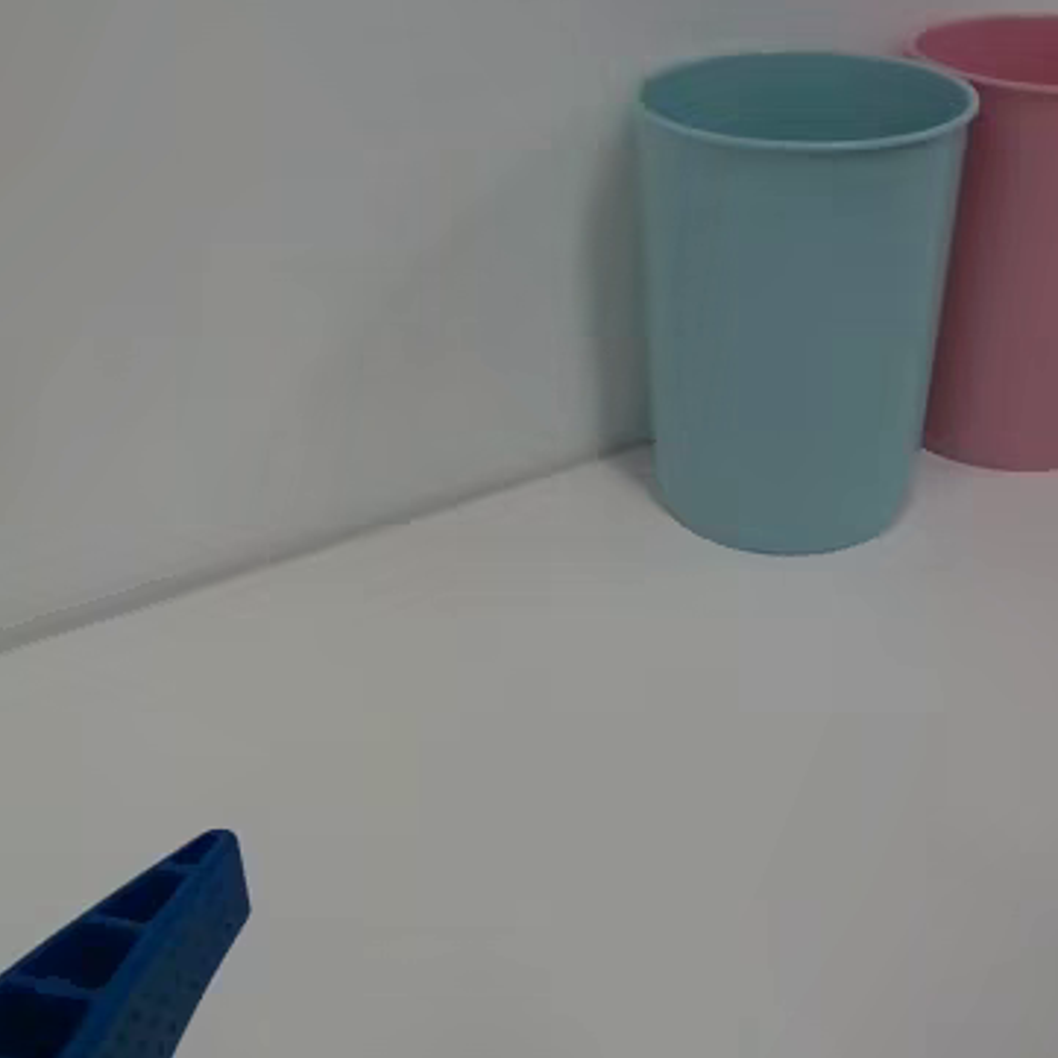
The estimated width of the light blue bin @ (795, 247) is 0.143 meters.
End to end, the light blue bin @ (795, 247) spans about 0.262 meters.
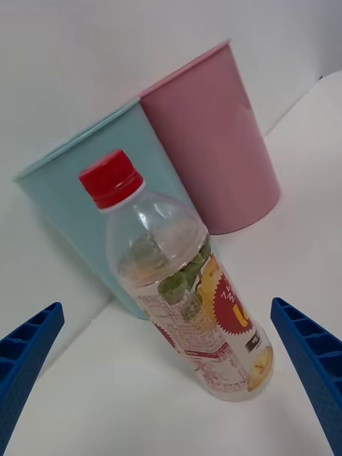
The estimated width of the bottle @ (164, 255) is 0.059 meters.
